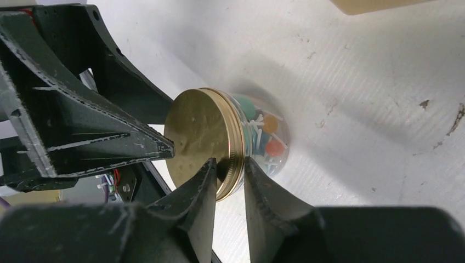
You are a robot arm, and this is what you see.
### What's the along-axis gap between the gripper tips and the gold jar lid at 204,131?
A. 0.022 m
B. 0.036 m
A

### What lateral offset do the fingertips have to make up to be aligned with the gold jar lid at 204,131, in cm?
left: 1.8 cm

